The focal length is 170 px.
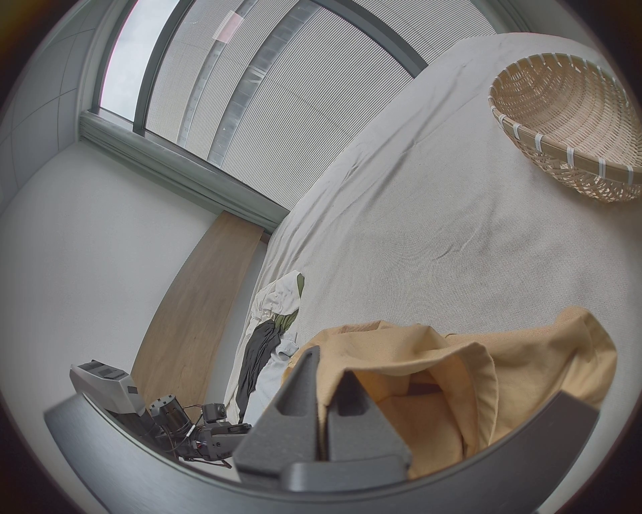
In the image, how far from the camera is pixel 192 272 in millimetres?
922

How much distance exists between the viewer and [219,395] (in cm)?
66.2

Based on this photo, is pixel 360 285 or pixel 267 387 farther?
pixel 267 387

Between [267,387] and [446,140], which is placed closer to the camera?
[446,140]

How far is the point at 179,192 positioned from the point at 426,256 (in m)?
1.719

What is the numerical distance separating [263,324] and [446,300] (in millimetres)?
534

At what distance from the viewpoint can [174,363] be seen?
60.8 centimetres

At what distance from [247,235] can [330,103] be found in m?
1.114

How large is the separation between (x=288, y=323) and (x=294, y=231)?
50.8cm

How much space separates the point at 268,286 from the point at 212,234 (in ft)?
2.699

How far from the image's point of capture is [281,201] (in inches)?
53.87

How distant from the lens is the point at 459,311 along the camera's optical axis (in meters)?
0.158

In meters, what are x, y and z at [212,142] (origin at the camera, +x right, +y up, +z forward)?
(-0.814, 0.873, 1.033)

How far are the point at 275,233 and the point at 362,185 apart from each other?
3.171 ft

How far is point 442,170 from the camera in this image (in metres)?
0.255

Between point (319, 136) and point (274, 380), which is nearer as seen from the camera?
point (274, 380)

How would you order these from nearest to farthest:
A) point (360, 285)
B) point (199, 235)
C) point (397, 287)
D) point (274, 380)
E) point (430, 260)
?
1. point (430, 260)
2. point (397, 287)
3. point (360, 285)
4. point (274, 380)
5. point (199, 235)

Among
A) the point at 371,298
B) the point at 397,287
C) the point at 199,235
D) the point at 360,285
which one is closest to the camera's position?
the point at 397,287

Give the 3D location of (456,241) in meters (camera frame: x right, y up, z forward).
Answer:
(0.182, 0.021, 0.193)

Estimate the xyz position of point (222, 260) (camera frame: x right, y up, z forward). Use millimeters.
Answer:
(-665, -21, 1083)

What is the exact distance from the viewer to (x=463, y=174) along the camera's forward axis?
8.46 inches

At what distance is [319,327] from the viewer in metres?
0.364

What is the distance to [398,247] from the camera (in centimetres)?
28.2
